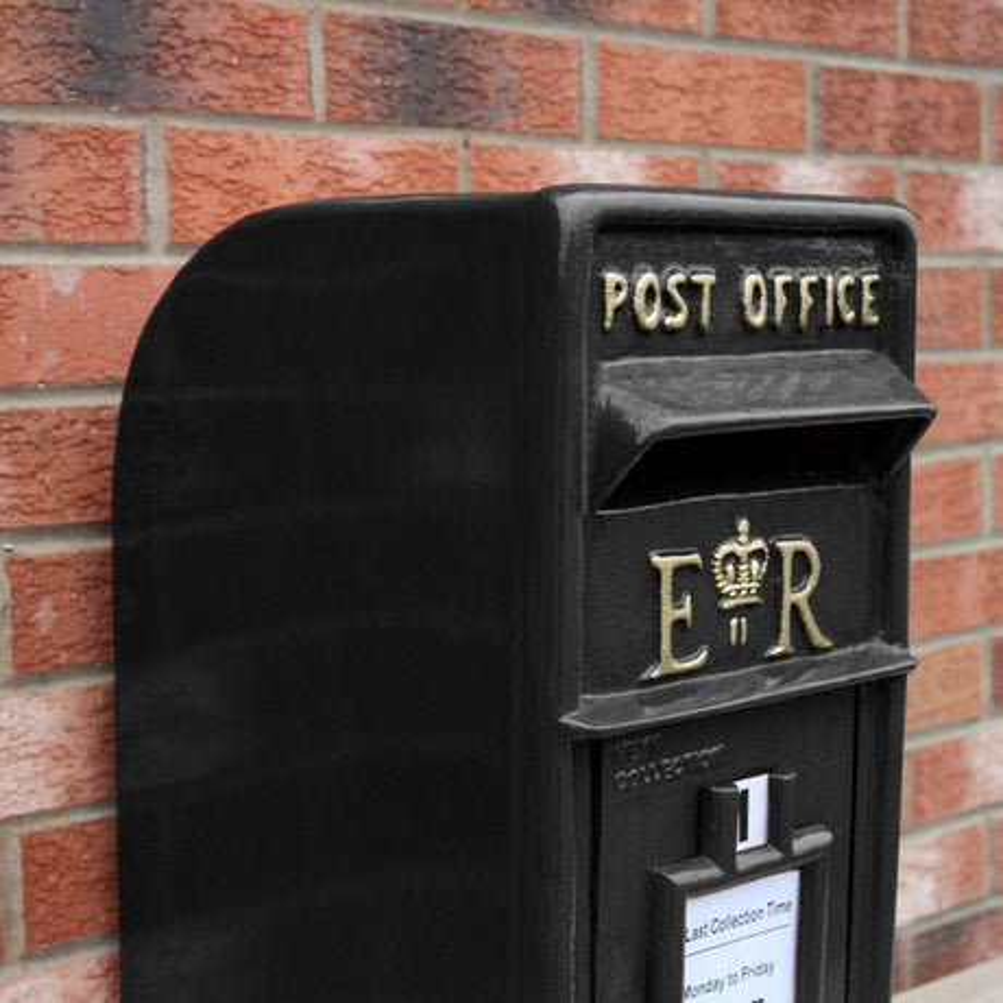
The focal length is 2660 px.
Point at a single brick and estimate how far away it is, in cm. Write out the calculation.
Position in the image: (288, 173)
Edges: (171, 184), (454, 158)
Size in pixels = sqrt((454 - 171)**2 + (184 - 158)**2) = 284 px
Actual size ~ 19.7 cm
Depth = focal length * actual size / size in pixels = 2660 * 19.7 / 284 = 184.5 cm
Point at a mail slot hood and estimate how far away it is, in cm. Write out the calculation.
Position in the image: (748, 421)
Edges: (596, 439), (932, 404)
Size in pixels = sqrt((932 - 596)**2 + (439 - 404)**2) = 338 px
Actual size ~ 19.1 cm
Depth = focal length * actual size / size in pixels = 2660 * 19.1 / 338 = 150.3 cm
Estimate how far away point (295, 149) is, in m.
1.850
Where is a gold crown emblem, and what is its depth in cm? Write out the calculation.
Position in the image: (740, 568)
Edges: (731, 609), (746, 520)
Size in pixels = sqrt((746 - 731)**2 + (609 - 520)**2) = 90 px
Actual size ~ 5.2 cm
Depth = focal length * actual size / size in pixels = 2660 * 5.2 / 90 = 153.7 cm
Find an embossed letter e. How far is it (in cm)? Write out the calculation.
Position in the image: (674, 613)
Edges: (674, 554), (674, 672)
Size in pixels = 672 - 554 = 118 px
Actual size ~ 6.5 cm
Depth = focal length * actual size / size in pixels = 2660 * 6.5 / 118 = 146.5 cm
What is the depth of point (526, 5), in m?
1.965
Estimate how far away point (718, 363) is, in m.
1.506
